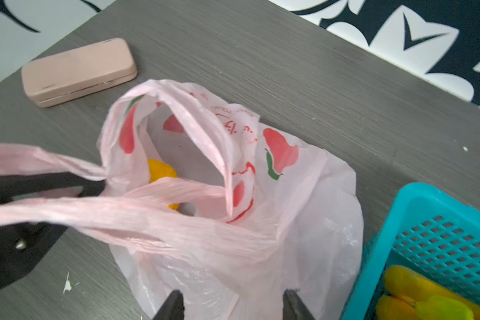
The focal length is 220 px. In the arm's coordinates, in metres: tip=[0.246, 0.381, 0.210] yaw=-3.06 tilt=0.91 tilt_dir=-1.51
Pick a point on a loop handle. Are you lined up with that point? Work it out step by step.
Loop handle: pixel (17, 155)
Where the gripper would land if it went straight down: (228, 290)
Offset right in the picture ≈ -0.145 m
Offset up in the picture ≈ 0.080 m
Picture right, in the arm's axes = (cos(yaw), sin(yaw)) = (cos(-3.06), sin(-3.06)) = (-0.997, -0.082)
Picture up, in the arm's axes = (-sin(yaw), cos(yaw)) = (0.082, -0.997)
Move = offset right * picture right + offset up * picture up = -0.145 * (-0.997, -0.082) + 0.080 * (0.082, -0.997) = (0.151, -0.068) m
Goal = tip + move = (0.246, 0.381) + (0.151, -0.068) = (0.397, 0.313) m
Distance to move = sqrt(0.151^2 + (-0.068)^2) = 0.166 m
Lined up (within 0.02 m)? 0.166 >= 0.02, so no
